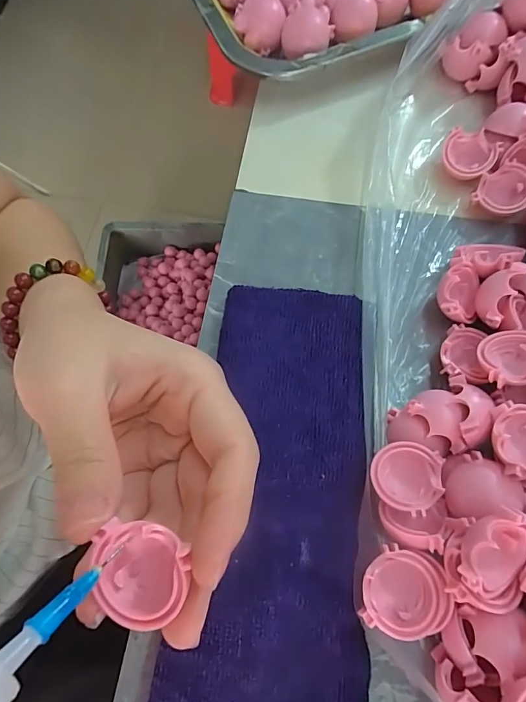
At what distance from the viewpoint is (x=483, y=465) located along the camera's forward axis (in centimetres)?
15.3

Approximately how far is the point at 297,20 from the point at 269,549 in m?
0.30

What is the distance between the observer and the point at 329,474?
172mm

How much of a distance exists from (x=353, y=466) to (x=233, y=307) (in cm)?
9.9

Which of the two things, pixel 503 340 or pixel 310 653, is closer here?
pixel 310 653

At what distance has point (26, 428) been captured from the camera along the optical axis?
24.4 cm

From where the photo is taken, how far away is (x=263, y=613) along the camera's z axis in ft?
0.50

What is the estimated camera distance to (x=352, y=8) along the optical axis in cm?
27.1

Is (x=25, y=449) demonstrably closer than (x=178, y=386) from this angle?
No

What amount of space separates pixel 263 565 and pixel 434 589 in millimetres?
68

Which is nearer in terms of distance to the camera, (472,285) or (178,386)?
(178,386)

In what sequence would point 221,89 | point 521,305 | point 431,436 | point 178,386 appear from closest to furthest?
point 178,386
point 431,436
point 521,305
point 221,89

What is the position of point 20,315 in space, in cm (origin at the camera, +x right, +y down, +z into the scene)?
(-12.5, -1.7, 21.5)

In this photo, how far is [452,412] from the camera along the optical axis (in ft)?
0.54

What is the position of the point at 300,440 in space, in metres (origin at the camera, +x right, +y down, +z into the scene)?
(0.018, 0.042, 0.180)

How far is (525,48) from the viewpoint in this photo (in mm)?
228

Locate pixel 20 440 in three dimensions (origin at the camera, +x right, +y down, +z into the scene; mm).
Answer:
(-141, 54, 237)

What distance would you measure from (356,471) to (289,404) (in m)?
0.04

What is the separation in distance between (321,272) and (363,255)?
24 millimetres

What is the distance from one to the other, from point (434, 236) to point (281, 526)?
0.18 meters

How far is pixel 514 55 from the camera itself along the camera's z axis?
23.1 centimetres

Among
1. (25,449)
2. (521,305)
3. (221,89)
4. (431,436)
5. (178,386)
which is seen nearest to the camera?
(178,386)

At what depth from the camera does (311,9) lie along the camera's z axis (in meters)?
0.26
